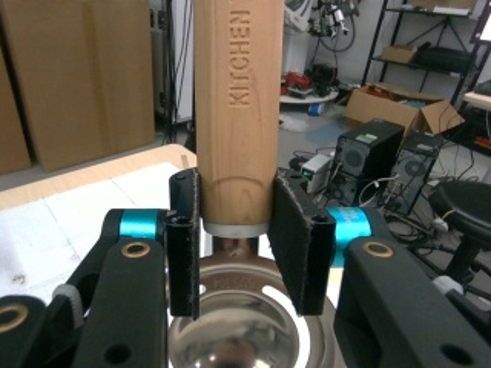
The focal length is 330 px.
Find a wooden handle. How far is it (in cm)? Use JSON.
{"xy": [238, 25], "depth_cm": 8.6}
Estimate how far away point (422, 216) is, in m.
1.580
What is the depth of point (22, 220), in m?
0.547
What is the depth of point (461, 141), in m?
2.299
